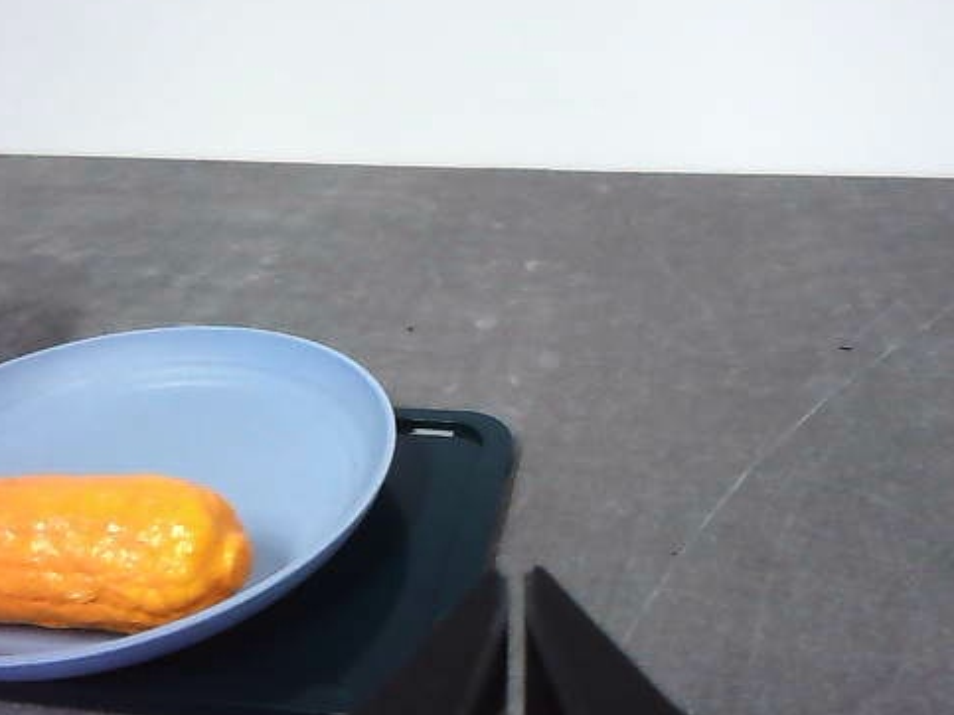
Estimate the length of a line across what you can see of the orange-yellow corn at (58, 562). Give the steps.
Physical size ≈ 4.5 cm
Endpoints: (58, 476), (58, 629)
Apparent size = 629 − 476 = 153 px
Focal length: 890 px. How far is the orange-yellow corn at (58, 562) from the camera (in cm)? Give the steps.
Distance from the camera = focal length × physical size / apparent size = 890 × 4.5 / 153 = 26.2 cm
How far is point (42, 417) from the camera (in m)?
0.374
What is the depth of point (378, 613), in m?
0.293
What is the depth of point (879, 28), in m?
0.645
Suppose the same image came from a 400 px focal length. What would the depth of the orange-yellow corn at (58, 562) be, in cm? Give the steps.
Distance from the camera = focal length × physical size / apparent size = 400 × 4.5 / 153 = 11.8 cm
